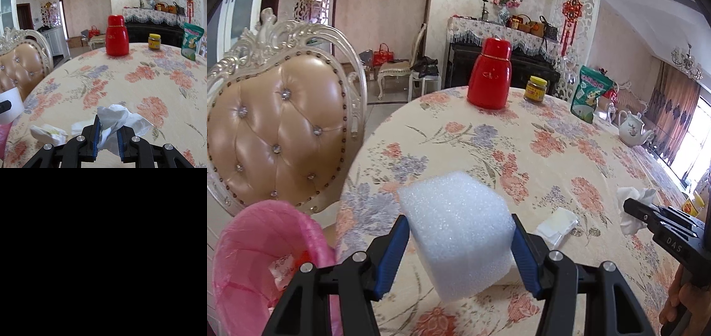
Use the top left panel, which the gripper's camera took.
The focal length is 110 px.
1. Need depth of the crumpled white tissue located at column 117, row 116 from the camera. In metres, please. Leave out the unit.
0.105
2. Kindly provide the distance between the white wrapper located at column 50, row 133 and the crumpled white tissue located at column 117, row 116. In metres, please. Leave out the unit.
0.154
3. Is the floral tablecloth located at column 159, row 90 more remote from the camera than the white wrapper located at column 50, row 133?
Yes
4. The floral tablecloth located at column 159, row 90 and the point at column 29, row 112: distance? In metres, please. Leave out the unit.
0.447
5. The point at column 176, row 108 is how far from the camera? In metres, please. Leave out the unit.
0.250
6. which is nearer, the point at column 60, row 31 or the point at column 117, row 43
point at column 117, row 43
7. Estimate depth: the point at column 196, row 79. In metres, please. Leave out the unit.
0.348
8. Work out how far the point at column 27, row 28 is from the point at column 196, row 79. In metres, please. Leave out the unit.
3.582
